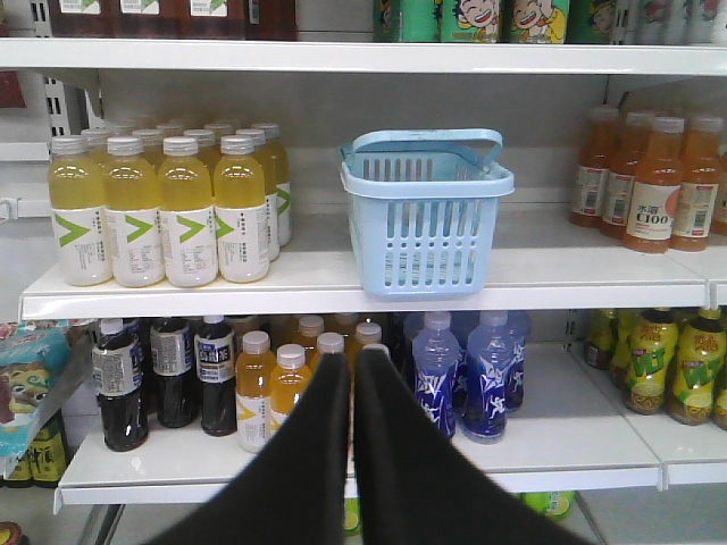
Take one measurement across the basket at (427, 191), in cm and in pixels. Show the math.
Real size ≈ 19.8 cm
Endpoints: (426, 131), (429, 297)
Size in pixels = sqrt((429 - 426)^2 + (297 - 131)^2) = 166 px
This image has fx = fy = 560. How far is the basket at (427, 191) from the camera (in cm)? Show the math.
Depth = focal length * real size / size in pixels = 560 * 19.8 / 166 = 66.8 cm
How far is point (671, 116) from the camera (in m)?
0.850
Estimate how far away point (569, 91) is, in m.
1.002
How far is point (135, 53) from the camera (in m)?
0.597
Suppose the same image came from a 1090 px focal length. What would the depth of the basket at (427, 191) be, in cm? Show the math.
Depth = focal length * real size / size in pixels = 1090 * 19.8 / 166 = 130.0 cm
